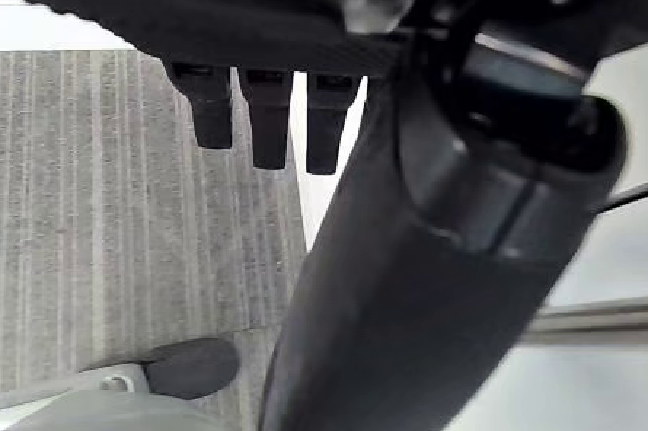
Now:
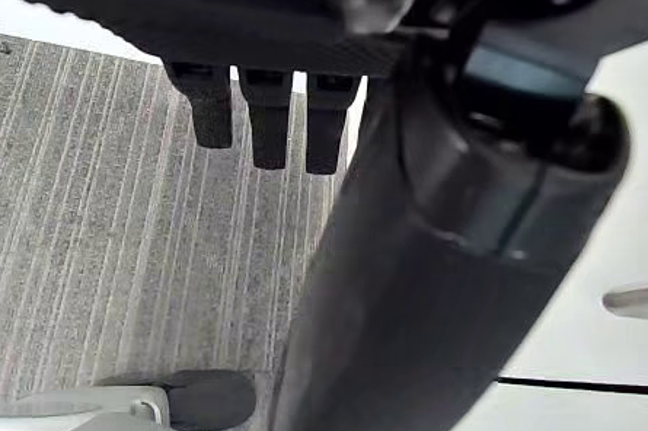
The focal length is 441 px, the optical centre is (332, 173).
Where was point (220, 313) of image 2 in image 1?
[188, 284]
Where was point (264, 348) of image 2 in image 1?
[238, 308]
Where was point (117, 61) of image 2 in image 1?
[28, 56]
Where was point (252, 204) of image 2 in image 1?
[198, 172]
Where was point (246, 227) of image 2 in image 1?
[198, 196]
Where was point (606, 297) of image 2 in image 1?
hidden
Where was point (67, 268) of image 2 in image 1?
[24, 272]
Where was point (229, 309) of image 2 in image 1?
[195, 278]
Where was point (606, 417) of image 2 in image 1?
hidden
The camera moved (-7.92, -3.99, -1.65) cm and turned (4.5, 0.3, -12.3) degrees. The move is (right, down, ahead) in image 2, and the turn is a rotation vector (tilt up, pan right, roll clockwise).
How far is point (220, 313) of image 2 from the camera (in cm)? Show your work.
Same point in image 1: (188, 284)
Lens distortion: small
Without the rotation = (188, 284) rotated by (-4.5, -0.3, 12.3) degrees = (158, 287)
Parallax in x = 158 - 220 = -62 px
Pixels from centre = 158 - 332 = -174 px
Depth = (focal length * move right - pixels from centre * move ahead) / parallax = (441 * (-7.92) - (-174) * (-1.65)) / (-62) = (-3492.72 - 287.1) / (-62) = -3779.82 / (-62) = 61.0 cm
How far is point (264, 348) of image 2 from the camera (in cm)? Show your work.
Same point in image 1: (238, 308)
Lens distortion: small
Without the rotation = (238, 308) rotated by (-4.5, -0.3, 12.3) degrees = (202, 323)
Parallax in x = 202 - 264 = -62 px
Pixels from centre = 202 - 332 = -130 px
Depth = (focal length * move right - pixels from centre * move ahead) / parallax = (441 * (-7.92) - (-130) * (-1.65)) / (-62) = (-3492.72 - 214.5) / (-62) = -3707.22 / (-62) = 59.8 cm
